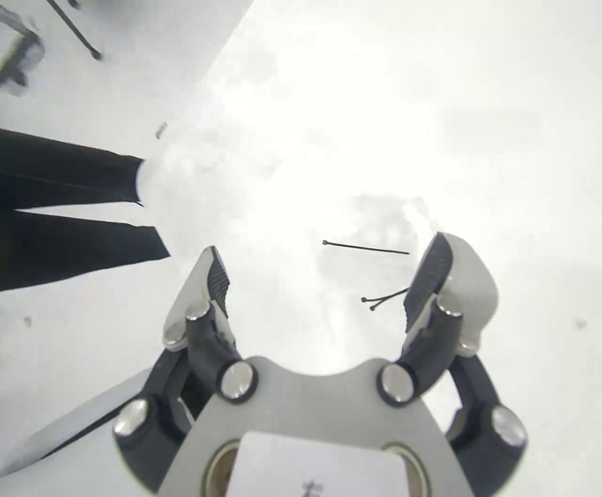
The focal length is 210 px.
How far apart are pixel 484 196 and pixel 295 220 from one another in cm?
20.8

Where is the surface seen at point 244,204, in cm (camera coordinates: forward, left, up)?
(30.8, 11.0, 4.2)

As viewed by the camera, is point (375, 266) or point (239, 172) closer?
point (375, 266)

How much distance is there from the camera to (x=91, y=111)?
149.6 centimetres

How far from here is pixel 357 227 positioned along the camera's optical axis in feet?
0.82

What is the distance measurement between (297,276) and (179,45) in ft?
5.46

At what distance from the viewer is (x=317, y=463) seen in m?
0.04

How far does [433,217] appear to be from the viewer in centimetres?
22.1

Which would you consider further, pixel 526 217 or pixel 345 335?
pixel 345 335

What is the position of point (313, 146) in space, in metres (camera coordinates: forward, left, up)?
(0.266, 0.007, 0.110)

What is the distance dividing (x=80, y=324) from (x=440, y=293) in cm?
265.7

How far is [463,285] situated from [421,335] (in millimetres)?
24

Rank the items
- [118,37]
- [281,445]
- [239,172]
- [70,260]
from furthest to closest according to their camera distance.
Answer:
[118,37] > [70,260] > [239,172] > [281,445]

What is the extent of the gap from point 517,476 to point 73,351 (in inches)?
110.94

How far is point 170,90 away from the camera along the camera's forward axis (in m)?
1.25

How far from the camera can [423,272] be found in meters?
0.09

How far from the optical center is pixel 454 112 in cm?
21.1

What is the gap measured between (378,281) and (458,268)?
17.5 centimetres

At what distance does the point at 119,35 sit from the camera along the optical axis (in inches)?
53.78

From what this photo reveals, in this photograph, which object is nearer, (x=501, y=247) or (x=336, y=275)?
(x=501, y=247)

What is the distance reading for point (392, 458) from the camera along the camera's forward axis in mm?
44

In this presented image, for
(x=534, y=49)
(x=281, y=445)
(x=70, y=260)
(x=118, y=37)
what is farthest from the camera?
(x=118, y=37)

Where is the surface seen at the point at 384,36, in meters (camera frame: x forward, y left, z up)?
(0.231, -0.072, 0.216)
